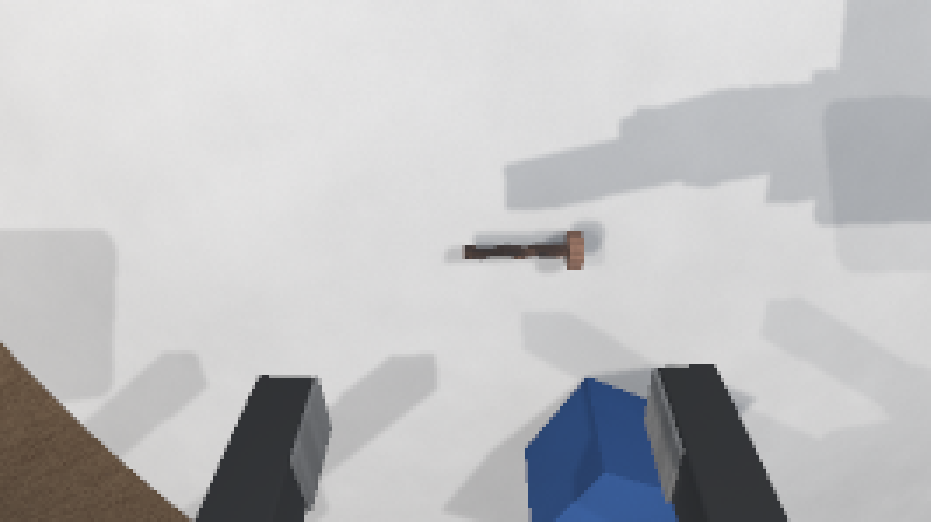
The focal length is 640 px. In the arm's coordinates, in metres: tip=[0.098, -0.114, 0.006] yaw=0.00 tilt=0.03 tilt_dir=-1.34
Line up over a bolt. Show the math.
Bolt: pixel (544, 250)
Going straight down, the gripper lands at: (483, 214)
Gap right in the image ~ 0.014 m
Gap up in the image ~ -0.008 m
Image right, in the arm's axes = (cos(yaw), sin(yaw)) = (cos(0.00), sin(0.00)) = (1.000, 0.000)
Image up, in the arm's axes = (-sin(yaw), cos(yaw)) = (0.000, 1.000)
Move = gap right * image right + gap up * image up = 0.014 * (1.000, 0.000) + (-0.008) * (0.000, 1.000) = (0.014, -0.008) m
Goal = tip + move = (0.098, -0.114) + (0.014, -0.008) = (0.112, -0.122) m
Distance to move = sqrt(0.014**2 + (-0.008)**2) = 0.016 m
Lined up before moving (within 0.02 m)? 0.016 < 0.02, so yes
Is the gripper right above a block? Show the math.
Block: pixel (596, 478)
Going straight down, the gripper lands at: (483, 214)
Gap right in the image ~ 0.026 m
Gap up in the image ~ -0.058 m
Image right, in the arm's axes = (cos(yaw), sin(yaw)) = (cos(0.00), sin(0.00)) = (1.000, 0.000)
Image up, in the arm's axes = (-sin(yaw), cos(yaw)) = (0.000, 1.000)
Move = gap right * image right + gap up * image up = 0.026 * (1.000, 0.000) + (-0.058) * (0.000, 1.000) = (0.026, -0.058) m
Goal = tip + move = (0.098, -0.114) + (0.026, -0.058) = (0.124, -0.172) m
Distance to move = sqrt(0.026**2 + (-0.058)**2) = 0.064 m
Lined up (within 0.02 m)? 0.064 >= 0.02, so no
